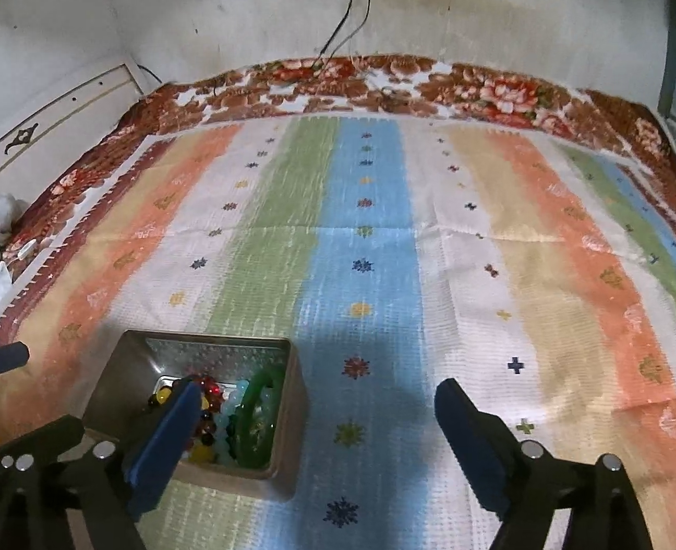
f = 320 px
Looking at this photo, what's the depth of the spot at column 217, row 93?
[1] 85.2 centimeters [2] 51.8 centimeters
1
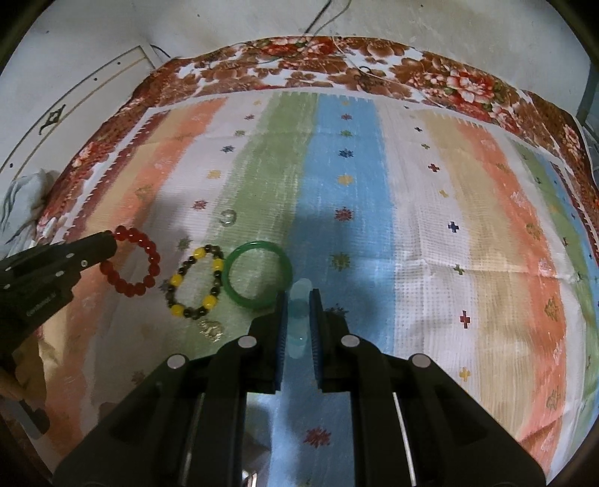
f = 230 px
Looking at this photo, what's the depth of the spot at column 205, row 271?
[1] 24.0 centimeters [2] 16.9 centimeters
1
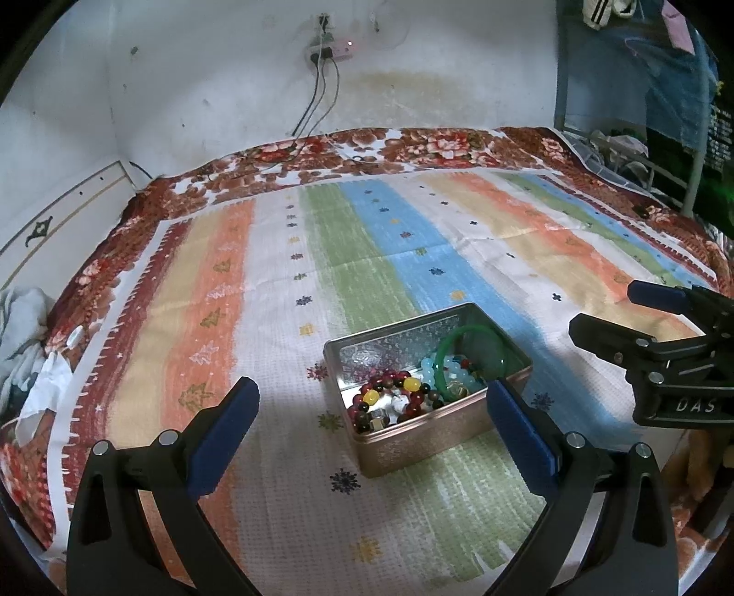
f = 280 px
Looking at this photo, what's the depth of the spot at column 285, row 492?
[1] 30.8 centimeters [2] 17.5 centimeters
2
